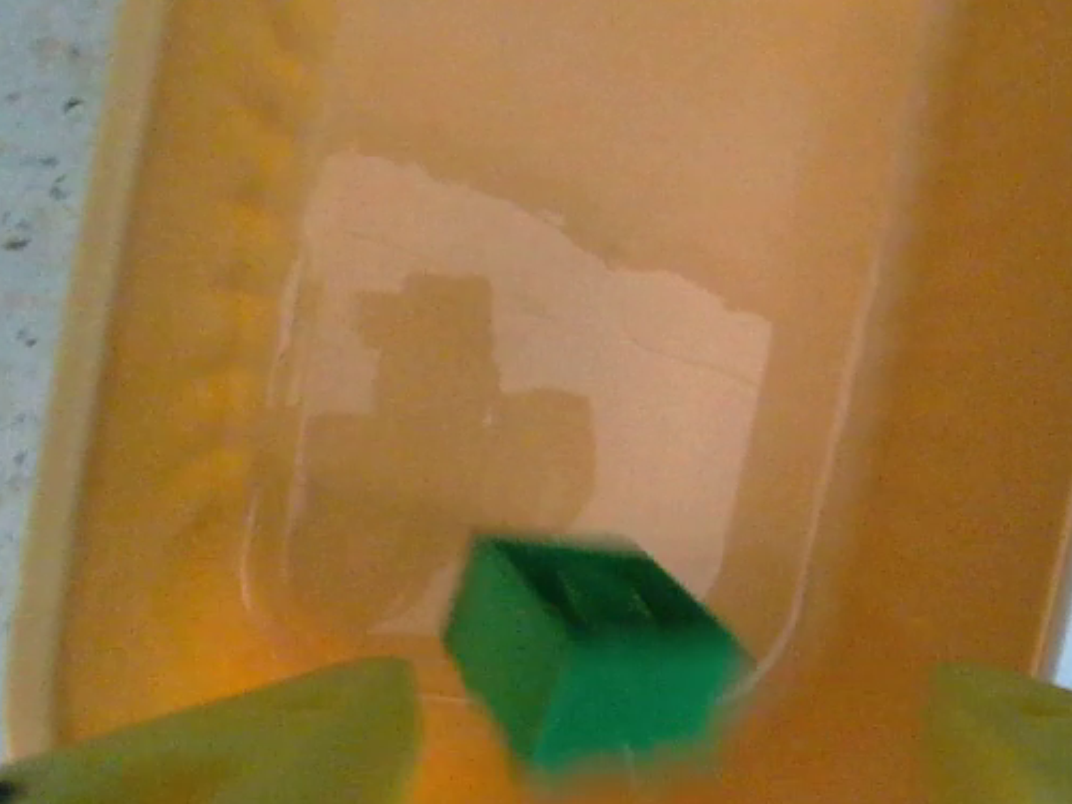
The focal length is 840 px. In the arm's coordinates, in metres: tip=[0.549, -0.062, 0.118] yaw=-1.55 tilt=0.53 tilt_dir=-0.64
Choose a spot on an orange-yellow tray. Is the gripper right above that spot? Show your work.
Orange-yellow tray: at (1017, 271)
Where the gripper would land: (522, 524)
Error right in the picture: about 0.096 m
Error up in the picture: about 0.055 m
Picture right, in the arm's axes = (cos(yaw), sin(yaw)) = (cos(-1.55), sin(-1.55)) = (0.021, -1.000)
Picture up, in the arm's axes = (-sin(yaw), cos(yaw)) = (1.000, 0.021)
Move = error right * picture right + error up * picture up = 0.096 * (0.021, -1.000) + 0.055 * (1.000, 0.021) = (0.057, -0.095) m
Goal = tip + move = (0.549, -0.062) + (0.057, -0.095) = (0.606, -0.157) m
Distance to move = sqrt(0.057^2 + (-0.095)^2) = 0.111 m
Lined up (within 0.02 m)? 0.111 >= 0.02, so no
